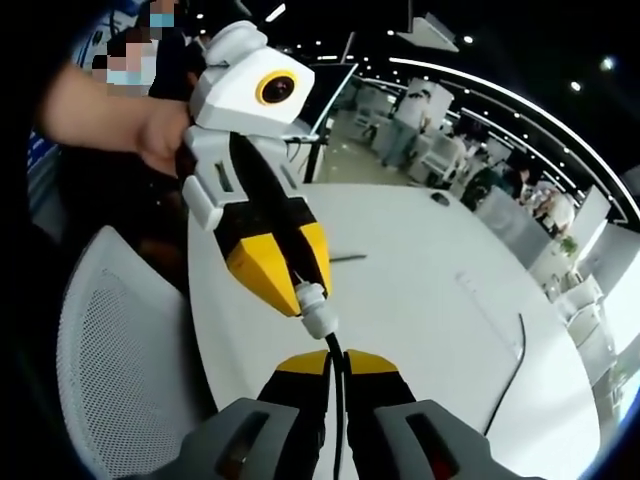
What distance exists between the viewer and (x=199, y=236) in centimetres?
36.6

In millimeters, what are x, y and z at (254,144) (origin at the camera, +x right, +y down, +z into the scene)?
(-55, -76, 134)

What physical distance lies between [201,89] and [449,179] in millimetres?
3173

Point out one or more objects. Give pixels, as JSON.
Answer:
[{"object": "cable", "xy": [335, 363]}]

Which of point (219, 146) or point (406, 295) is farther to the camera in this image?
point (406, 295)

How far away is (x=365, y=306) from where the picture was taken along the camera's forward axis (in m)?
0.355

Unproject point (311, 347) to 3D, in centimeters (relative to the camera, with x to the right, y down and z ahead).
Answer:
(-2.6, 14.1, 27.7)

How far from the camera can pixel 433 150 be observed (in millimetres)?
2444

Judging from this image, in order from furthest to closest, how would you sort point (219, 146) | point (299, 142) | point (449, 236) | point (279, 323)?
point (449, 236), point (299, 142), point (279, 323), point (219, 146)

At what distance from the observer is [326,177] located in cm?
246.6

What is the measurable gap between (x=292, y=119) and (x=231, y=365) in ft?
0.935

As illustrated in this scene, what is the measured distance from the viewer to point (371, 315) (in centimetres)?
34.3

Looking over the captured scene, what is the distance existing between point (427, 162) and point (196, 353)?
3073 mm

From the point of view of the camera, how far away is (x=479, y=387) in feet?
0.856

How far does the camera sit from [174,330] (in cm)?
23.6

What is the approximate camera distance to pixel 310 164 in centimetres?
72.5

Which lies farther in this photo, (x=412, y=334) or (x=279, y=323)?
(x=412, y=334)

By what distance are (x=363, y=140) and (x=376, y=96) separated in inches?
52.18
